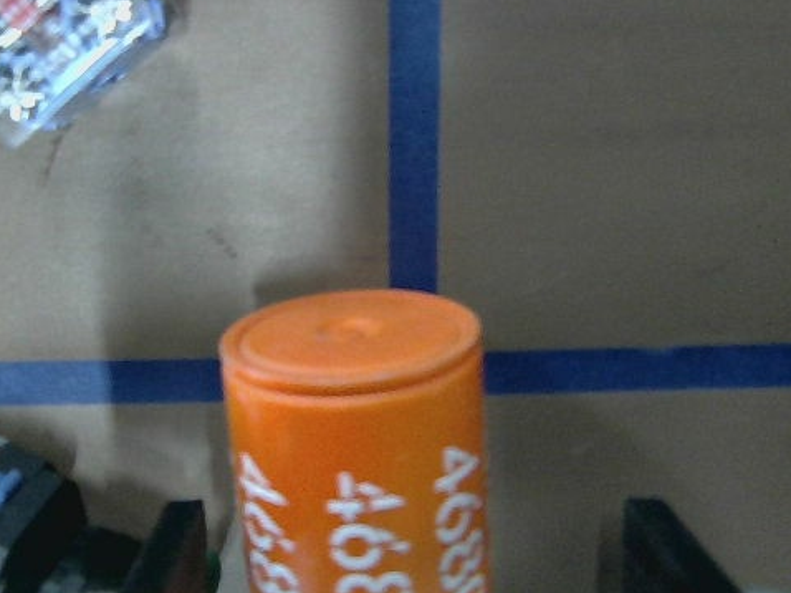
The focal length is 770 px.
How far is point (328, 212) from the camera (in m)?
0.155
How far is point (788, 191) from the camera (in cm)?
15.6
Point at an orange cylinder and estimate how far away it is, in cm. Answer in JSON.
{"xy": [353, 388], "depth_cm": 11.5}
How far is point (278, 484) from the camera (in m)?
0.120
